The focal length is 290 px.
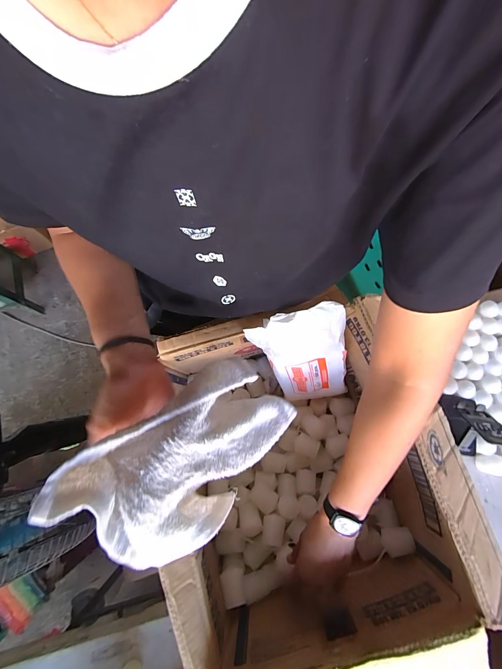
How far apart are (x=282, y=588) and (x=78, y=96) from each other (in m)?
0.637

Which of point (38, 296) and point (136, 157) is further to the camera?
point (38, 296)

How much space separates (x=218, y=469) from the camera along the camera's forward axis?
29.1cm

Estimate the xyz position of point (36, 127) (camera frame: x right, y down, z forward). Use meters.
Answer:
(-0.131, -0.127, 0.179)

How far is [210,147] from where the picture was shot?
181 mm

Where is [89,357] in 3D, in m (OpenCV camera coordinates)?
(-0.866, 0.122, 1.572)

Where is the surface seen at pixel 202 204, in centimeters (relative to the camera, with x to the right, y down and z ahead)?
(-3.7, -9.9, 22.3)

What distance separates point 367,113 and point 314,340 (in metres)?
0.334

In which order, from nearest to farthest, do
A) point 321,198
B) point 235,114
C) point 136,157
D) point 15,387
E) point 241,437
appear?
point 235,114 → point 136,157 → point 321,198 → point 241,437 → point 15,387

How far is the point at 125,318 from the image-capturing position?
336 mm

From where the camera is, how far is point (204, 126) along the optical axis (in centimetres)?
16.9

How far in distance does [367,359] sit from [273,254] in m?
0.300

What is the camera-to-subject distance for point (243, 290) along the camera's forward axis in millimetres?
348

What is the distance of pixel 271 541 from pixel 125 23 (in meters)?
0.624

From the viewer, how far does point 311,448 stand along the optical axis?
0.572 meters

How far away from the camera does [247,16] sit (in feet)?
0.419

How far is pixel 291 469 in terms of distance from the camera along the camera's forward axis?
582mm

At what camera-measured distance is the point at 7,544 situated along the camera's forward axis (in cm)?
44.6

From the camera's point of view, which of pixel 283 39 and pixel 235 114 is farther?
pixel 235 114

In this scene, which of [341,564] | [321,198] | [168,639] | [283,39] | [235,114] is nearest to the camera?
[283,39]

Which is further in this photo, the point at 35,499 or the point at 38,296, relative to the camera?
the point at 38,296

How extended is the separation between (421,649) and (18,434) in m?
0.743

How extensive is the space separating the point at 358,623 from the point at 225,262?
0.483 metres
